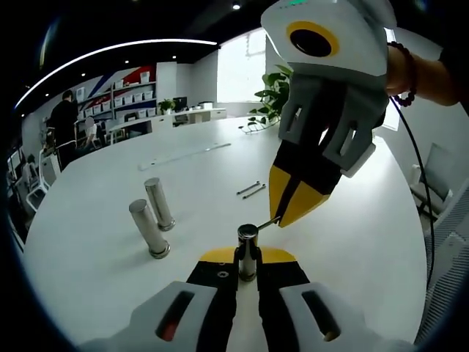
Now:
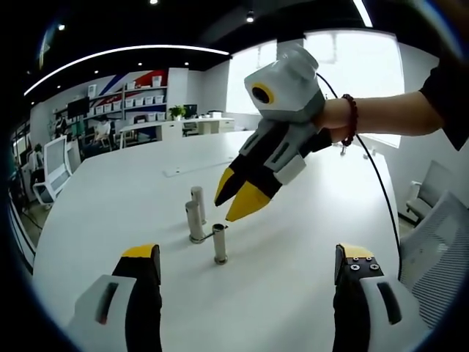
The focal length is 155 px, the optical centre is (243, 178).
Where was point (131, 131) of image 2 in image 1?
[122, 130]
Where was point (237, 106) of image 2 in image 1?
[228, 96]
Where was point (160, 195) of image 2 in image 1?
[129, 192]
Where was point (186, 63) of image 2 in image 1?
[174, 56]
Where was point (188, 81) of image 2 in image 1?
[177, 75]
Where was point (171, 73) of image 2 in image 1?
[159, 68]
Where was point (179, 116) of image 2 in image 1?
[169, 110]
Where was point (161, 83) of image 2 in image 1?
[149, 78]
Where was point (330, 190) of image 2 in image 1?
hidden
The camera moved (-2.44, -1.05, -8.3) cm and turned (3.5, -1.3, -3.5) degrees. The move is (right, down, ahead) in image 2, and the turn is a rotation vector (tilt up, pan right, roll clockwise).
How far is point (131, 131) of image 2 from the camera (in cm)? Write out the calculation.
In image 1: (122, 130)
Lens distortion: too large to triangulate
Estimated depth: about 340.6 cm
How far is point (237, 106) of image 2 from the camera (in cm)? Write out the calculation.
In image 1: (228, 96)
Lens distortion: too large to triangulate
Estimated depth: about 382.8 cm
